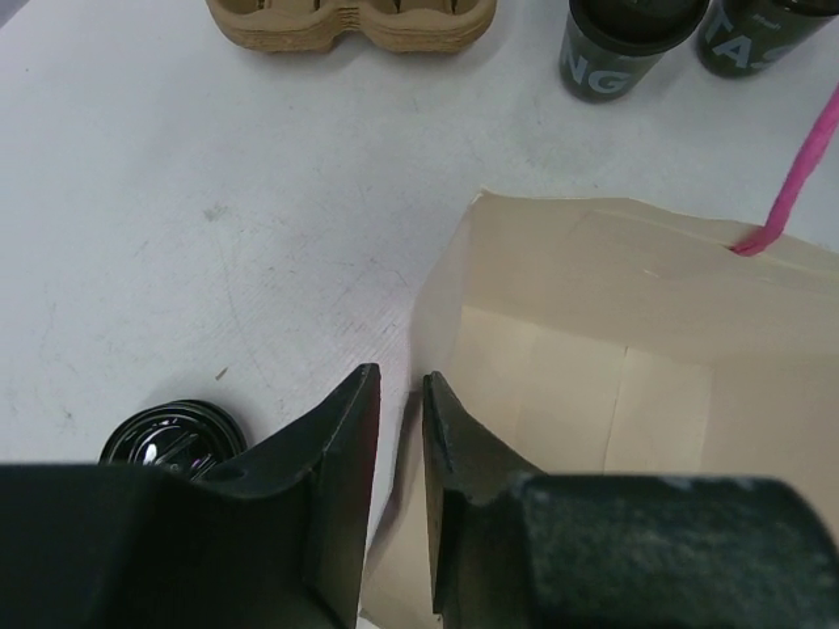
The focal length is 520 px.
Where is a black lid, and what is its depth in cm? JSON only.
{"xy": [627, 26], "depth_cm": 31.7}
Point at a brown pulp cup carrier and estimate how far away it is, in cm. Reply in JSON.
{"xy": [260, 25], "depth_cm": 36.5}
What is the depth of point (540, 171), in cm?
41.1
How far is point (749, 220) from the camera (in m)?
0.402
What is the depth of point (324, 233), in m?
0.410
